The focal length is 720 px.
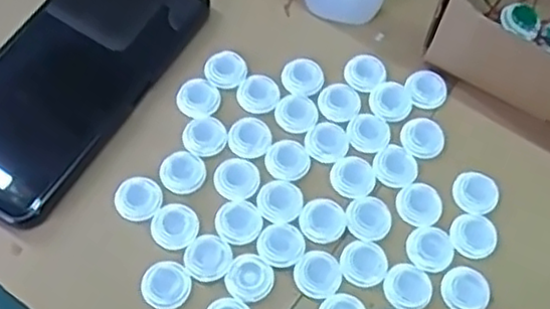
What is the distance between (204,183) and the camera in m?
0.362

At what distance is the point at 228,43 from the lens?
0.404 meters

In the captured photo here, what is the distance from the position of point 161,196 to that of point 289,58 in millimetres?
107

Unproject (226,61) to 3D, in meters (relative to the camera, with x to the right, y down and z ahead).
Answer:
(-0.027, -0.051, 0.394)

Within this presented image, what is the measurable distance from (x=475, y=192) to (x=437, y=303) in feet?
0.203

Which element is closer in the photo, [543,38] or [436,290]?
[436,290]

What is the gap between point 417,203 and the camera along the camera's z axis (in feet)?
1.191

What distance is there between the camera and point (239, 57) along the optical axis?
395mm

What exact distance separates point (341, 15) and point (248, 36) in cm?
5.4

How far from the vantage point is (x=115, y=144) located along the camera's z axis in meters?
0.369

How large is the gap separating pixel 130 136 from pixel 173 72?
45mm

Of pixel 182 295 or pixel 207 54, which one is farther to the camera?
pixel 207 54

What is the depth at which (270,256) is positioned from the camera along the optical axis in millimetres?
345

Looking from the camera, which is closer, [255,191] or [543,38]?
[255,191]

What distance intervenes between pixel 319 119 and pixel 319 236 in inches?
2.60

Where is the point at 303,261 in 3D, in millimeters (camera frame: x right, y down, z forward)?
(13, 51, 345)

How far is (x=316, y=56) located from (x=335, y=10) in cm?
2.8

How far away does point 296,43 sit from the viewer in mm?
406

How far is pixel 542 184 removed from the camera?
379 mm

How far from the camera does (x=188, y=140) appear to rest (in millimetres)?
370

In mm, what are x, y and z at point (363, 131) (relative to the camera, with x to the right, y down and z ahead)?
(47, -12, 379)
